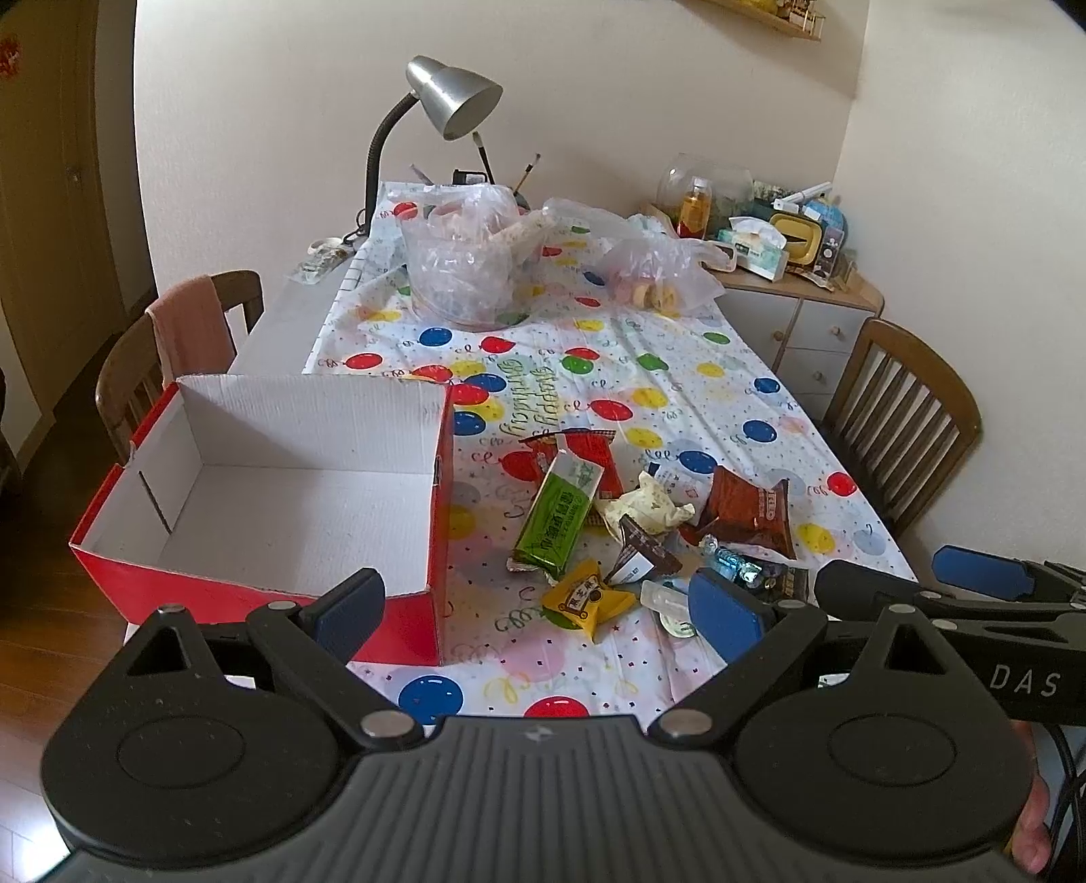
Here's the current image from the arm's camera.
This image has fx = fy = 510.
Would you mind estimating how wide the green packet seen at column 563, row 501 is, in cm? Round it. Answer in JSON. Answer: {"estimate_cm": 4}
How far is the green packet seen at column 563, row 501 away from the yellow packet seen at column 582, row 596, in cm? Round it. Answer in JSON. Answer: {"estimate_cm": 8}
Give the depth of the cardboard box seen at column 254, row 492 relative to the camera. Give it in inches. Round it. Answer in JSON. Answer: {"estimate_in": 17}
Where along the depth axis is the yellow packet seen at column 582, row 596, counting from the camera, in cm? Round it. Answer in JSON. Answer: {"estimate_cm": 37}
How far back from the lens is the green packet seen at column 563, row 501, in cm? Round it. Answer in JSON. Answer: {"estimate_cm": 42}
